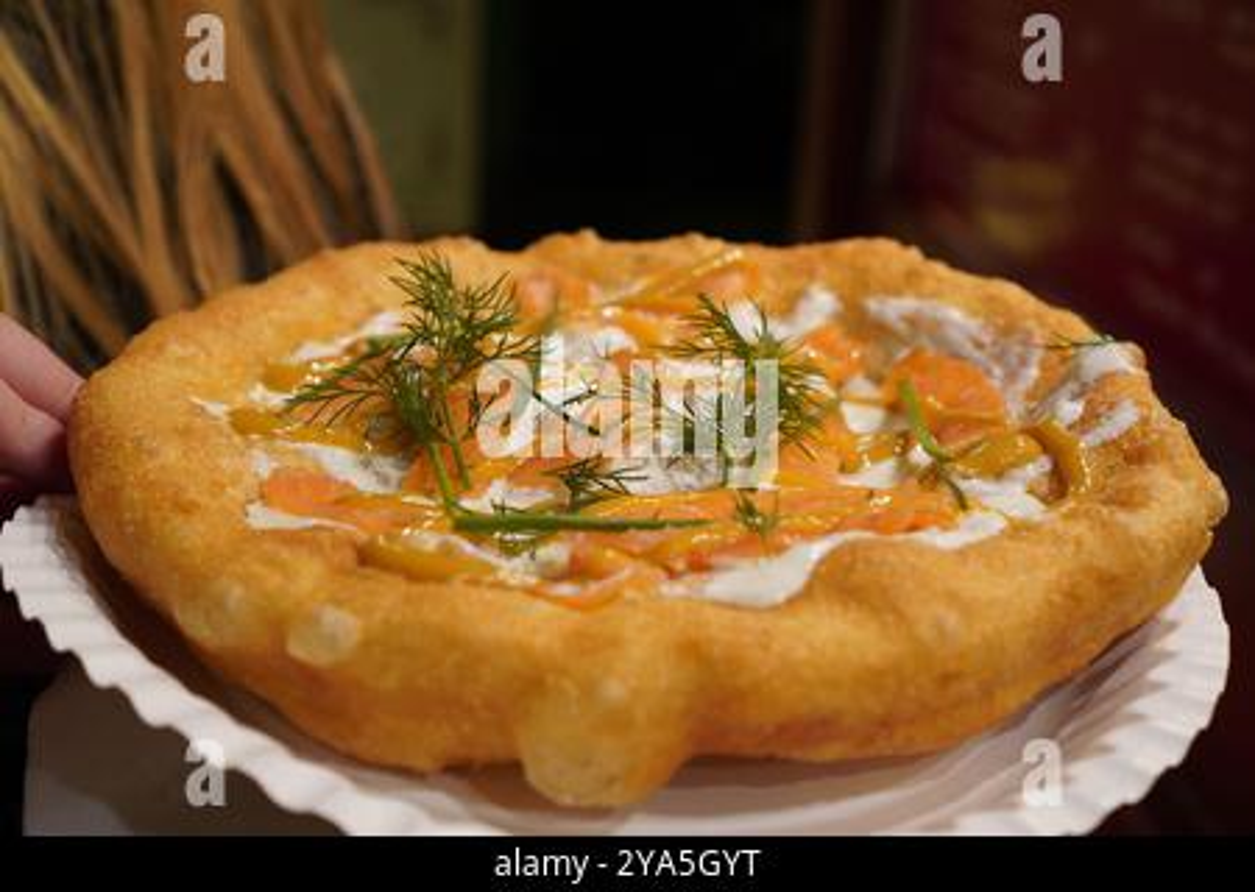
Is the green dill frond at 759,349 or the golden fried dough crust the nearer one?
golden fried dough crust
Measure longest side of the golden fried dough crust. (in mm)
176
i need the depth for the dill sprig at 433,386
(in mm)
410
